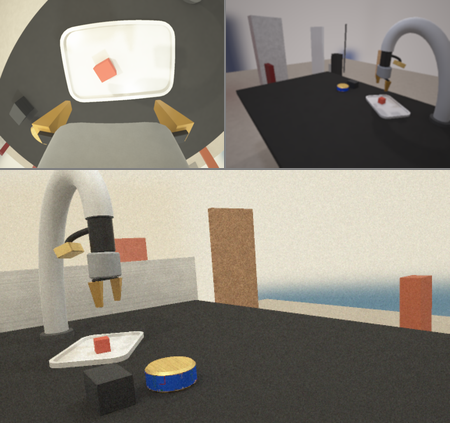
Does the point at 222,120 lie farther from the camera than the cube seen at 105,70? Write 1 for yes and 0 for no.
1

Give me the depth of the block seen at 21,110.
23.2 centimeters

The tray seen at 128,54 and the point at 88,95: how much farther off is the second one?
3.5 centimeters

Give an estimate of the distance between the block seen at 21,110 and the tray seen at 128,54.
31.8 centimeters

Estimate the camera's range to the point at 14,41.
93.1 centimeters

Pick the farther one: the point at 36,54 or the point at 7,15.
The point at 7,15

What's the distance between the cube seen at 105,70 and the point at 14,41?
148.9 centimeters

Between the point at 88,95 and the point at 7,15, how far is it?
170.7 centimeters

